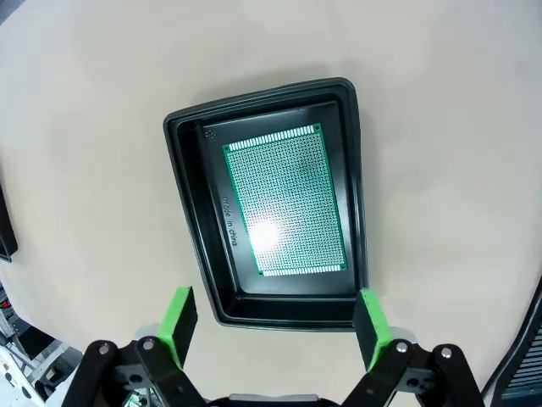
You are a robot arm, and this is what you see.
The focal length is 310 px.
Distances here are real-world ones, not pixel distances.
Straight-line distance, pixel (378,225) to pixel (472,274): 10.1 centimetres.
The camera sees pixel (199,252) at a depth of 24.3 centimetres.
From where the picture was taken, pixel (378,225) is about 22.9 centimetres away.
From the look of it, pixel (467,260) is 21.7 centimetres from the camera.
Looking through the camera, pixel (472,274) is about 21.9 centimetres away.
